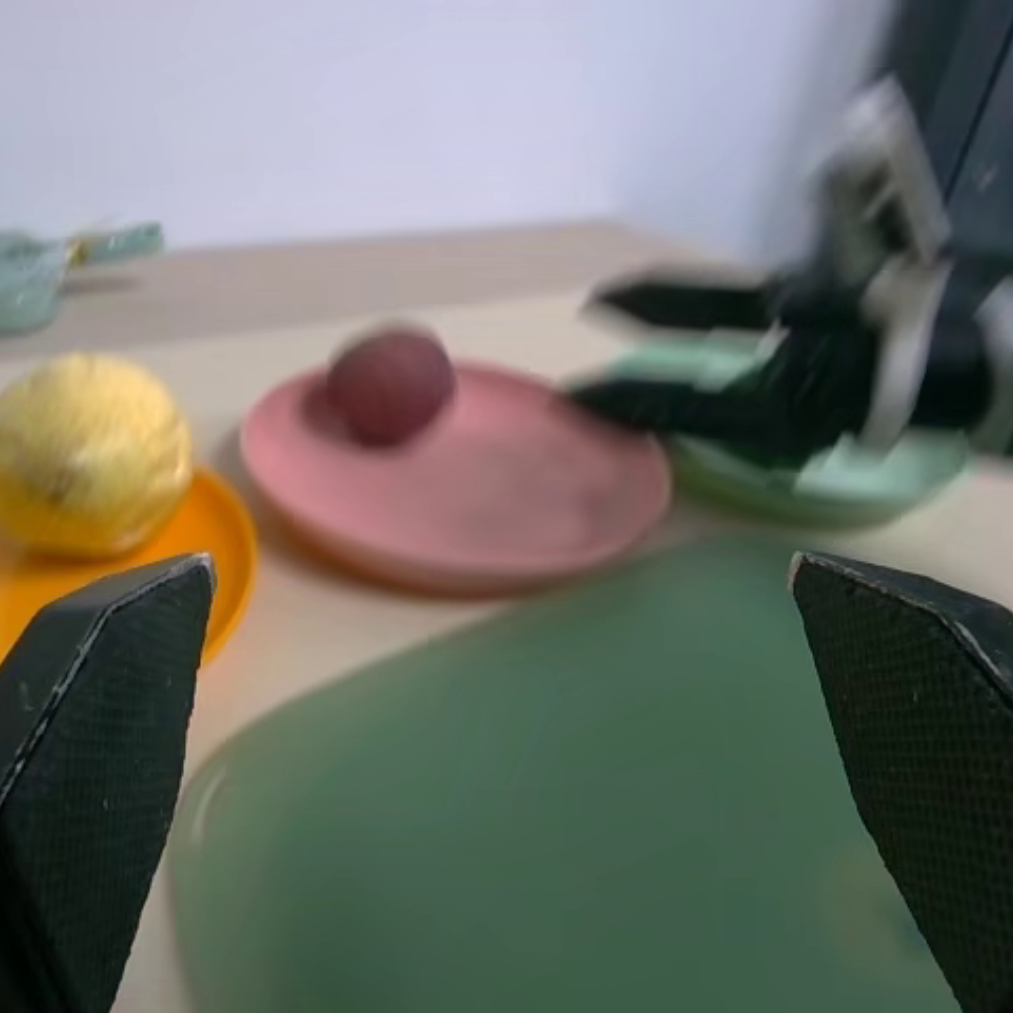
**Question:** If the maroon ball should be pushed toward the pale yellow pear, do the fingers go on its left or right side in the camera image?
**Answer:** right

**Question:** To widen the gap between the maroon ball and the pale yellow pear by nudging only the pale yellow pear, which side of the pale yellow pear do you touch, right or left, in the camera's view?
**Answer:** right

